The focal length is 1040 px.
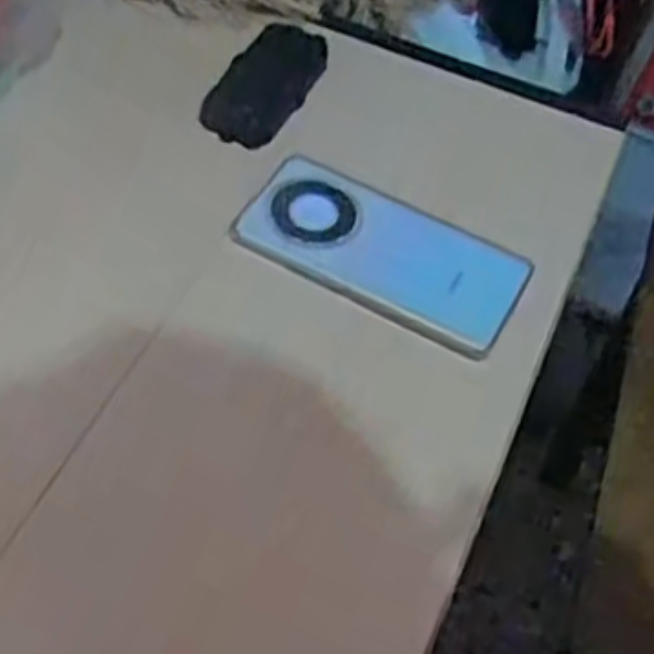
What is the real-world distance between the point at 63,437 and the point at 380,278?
20.0cm

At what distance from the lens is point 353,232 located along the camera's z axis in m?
0.615

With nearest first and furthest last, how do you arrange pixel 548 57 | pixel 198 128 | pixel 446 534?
pixel 446 534 < pixel 198 128 < pixel 548 57

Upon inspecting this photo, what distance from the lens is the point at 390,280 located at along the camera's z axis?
600 millimetres

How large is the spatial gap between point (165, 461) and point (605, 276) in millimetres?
823

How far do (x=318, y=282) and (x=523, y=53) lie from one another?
0.536m

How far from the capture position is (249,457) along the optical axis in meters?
0.560

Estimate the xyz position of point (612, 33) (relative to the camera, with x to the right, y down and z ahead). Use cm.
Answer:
(31.1, -32.0, 114.0)

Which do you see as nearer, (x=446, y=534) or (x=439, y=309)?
(x=446, y=534)

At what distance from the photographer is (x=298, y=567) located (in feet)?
1.846

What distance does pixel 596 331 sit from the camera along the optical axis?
1.203m

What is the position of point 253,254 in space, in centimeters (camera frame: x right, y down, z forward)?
(-4.4, -4.3, 61.0)

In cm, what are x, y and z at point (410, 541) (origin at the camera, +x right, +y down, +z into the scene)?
(4.3, 11.1, 54.9)

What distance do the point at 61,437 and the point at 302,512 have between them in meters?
0.139

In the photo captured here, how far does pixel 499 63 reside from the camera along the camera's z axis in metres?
1.007

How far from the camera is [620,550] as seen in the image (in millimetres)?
764

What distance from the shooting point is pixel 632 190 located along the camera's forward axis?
1.329 m

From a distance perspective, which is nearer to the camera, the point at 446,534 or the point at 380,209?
the point at 446,534

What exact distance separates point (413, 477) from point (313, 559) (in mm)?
71

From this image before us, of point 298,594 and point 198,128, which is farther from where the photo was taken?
point 198,128

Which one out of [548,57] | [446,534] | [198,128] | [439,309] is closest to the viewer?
[446,534]

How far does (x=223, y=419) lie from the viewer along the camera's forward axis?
560 mm

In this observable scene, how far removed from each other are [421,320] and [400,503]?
0.347 ft
